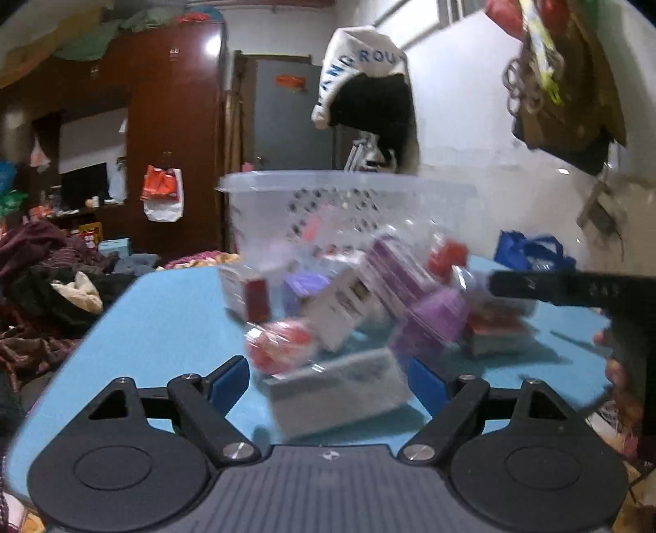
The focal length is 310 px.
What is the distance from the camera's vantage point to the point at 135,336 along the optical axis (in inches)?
9.26

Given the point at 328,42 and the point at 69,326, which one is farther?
the point at 328,42

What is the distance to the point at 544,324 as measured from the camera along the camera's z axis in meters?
0.266

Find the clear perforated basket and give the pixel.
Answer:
(287, 205)

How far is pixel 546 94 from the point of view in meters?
0.380

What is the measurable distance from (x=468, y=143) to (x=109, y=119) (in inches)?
121.84

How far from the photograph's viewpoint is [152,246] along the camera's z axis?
224.8 centimetres

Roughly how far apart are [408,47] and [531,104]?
1179 mm

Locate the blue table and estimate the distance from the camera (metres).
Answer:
[172, 312], 0.286 metres

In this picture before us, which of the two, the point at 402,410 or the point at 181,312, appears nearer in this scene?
the point at 402,410

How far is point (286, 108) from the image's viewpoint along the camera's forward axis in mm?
2412

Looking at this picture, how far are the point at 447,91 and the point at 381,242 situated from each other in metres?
1.223

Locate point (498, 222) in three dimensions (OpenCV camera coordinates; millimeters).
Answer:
(577, -233, 899)

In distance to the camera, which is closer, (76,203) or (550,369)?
(550,369)

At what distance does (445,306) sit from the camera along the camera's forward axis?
195 millimetres

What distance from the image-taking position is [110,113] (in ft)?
6.662

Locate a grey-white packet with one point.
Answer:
(340, 394)

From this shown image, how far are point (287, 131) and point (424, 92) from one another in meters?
1.648

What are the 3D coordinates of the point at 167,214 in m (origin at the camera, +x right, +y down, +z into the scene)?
(-1.282, -0.611, 2.141)

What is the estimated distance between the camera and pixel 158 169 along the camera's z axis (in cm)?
202.1
